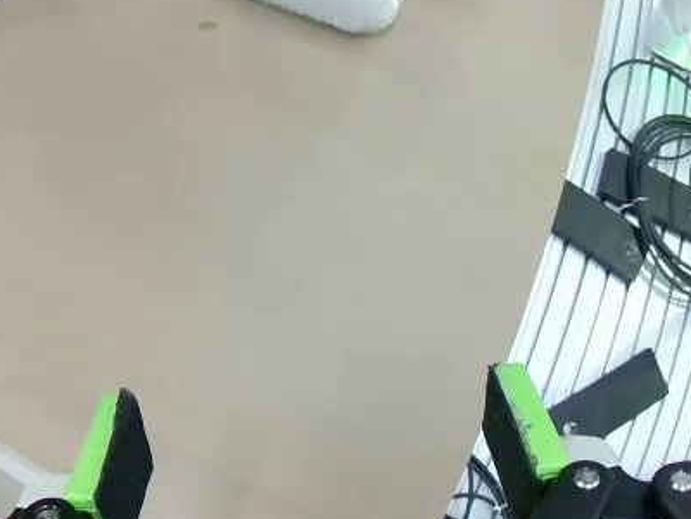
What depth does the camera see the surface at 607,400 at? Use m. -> 0.629 m from the camera.
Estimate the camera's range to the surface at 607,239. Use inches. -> 26.4 in, roughly.
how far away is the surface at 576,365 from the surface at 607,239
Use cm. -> 14.5 cm
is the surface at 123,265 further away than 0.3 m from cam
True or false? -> True
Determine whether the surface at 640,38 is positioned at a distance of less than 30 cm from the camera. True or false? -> False
